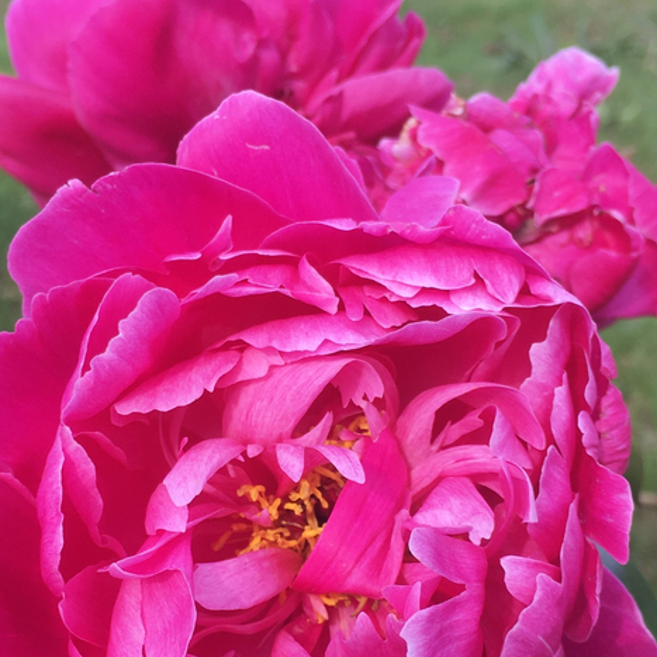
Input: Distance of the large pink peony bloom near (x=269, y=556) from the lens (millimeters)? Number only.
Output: 292
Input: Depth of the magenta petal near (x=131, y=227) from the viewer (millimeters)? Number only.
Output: 289
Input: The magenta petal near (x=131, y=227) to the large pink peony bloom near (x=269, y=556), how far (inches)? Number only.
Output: 2.6
